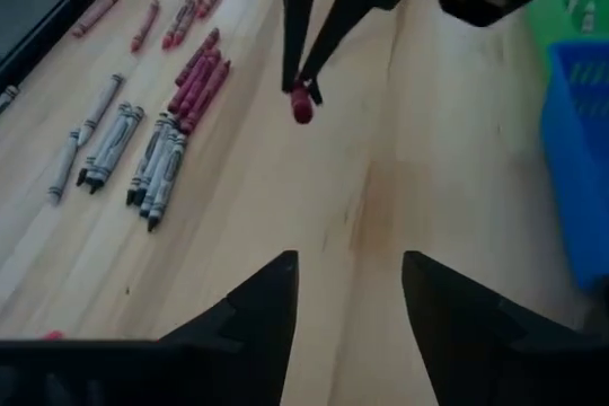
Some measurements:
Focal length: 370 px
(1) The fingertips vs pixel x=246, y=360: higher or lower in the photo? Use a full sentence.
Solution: In the photo, the fingertips appear higher than pixel x=246, y=360.
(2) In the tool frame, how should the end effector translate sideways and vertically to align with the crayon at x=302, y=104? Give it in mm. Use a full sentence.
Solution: The in-plane displacement from the gripper axis to the crayon at x=302, y=104 amounts to 19 millimeters to the left and 43 millimeters up.
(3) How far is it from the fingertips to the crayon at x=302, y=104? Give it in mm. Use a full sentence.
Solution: The Euclidean distance from the gripper fingertips to the crayon at x=302, y=104 is 77 millimeters.
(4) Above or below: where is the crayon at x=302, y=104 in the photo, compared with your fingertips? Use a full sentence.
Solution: The crayon at x=302, y=104 appears above the fingertips in the photo.
